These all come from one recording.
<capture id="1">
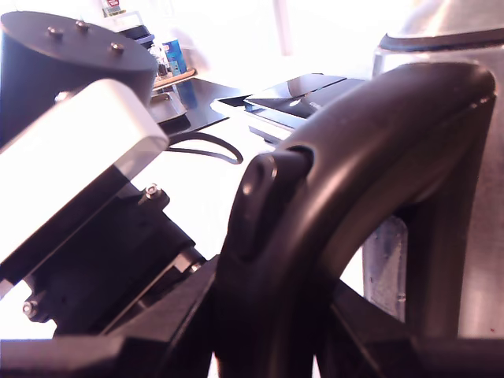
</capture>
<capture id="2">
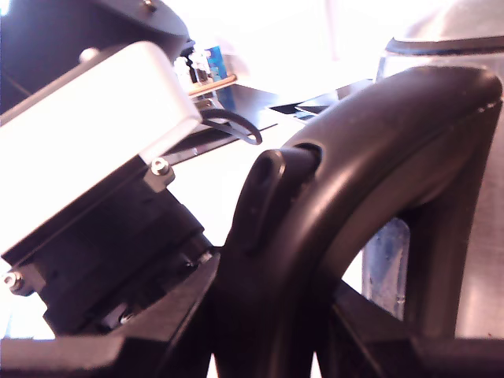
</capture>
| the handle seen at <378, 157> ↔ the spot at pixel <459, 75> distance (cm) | 3.2 |
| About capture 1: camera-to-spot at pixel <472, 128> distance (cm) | 8.5 |
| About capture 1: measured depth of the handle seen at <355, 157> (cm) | 7.7 |
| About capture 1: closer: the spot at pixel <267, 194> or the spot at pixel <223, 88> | spot at pixel <267, 194> |
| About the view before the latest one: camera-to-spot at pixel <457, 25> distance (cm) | 9.0 |
